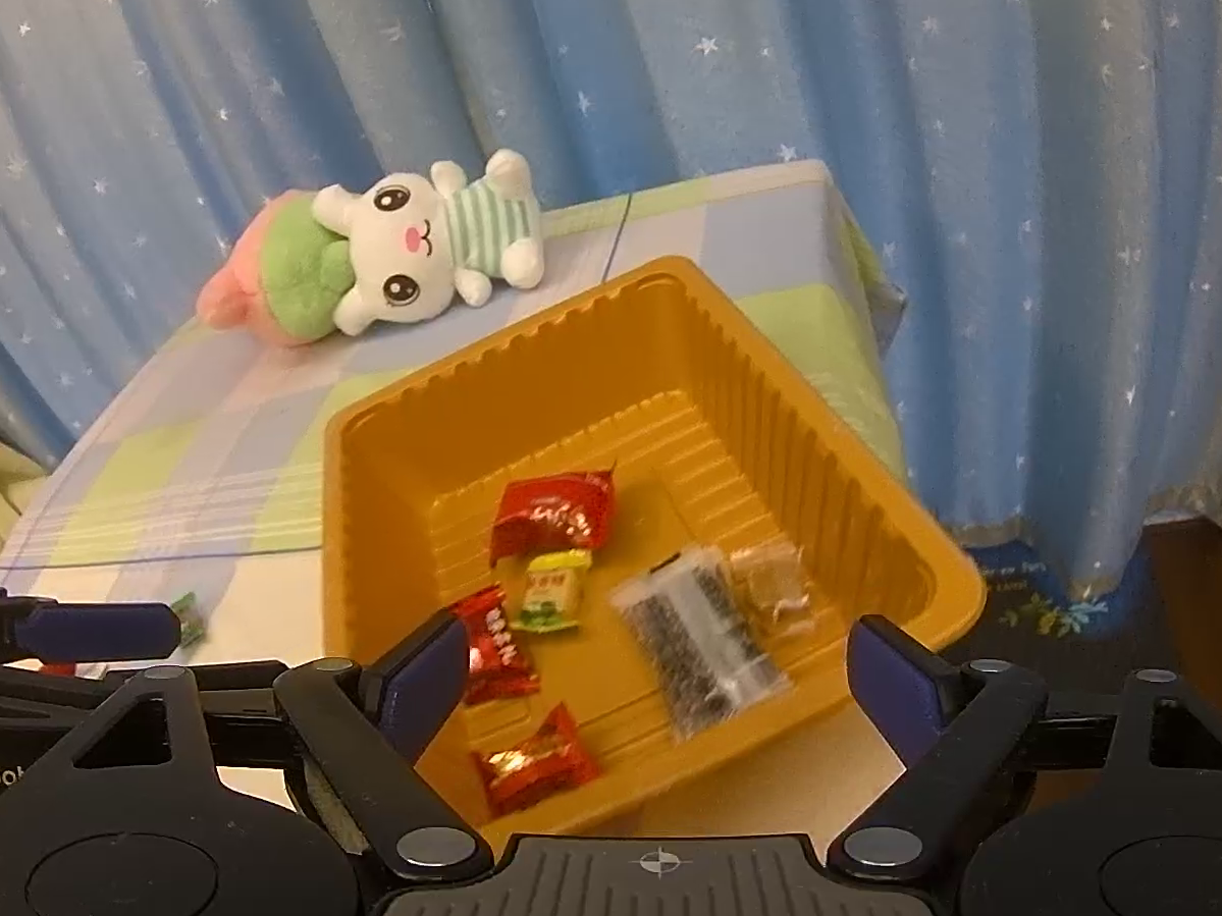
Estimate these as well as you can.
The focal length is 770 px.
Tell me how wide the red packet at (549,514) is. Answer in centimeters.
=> Best guess: 3.4 centimeters.
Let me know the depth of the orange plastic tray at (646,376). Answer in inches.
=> Close to 16.5 inches.
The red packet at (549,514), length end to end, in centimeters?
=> I make the red packet at (549,514) about 5.6 centimeters.
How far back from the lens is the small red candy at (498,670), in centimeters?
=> Depth: 30.3 centimeters.
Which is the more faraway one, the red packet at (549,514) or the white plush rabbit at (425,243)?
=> The white plush rabbit is the more distant one.
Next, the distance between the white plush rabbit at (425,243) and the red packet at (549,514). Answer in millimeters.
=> Roughly 320 millimeters.
